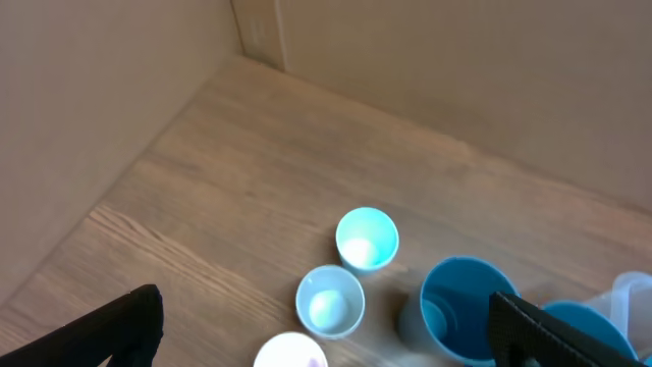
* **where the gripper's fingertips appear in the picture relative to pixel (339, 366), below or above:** above
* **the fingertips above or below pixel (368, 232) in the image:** below
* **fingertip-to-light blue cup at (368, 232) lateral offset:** 57 mm right
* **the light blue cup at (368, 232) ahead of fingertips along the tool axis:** 319 mm
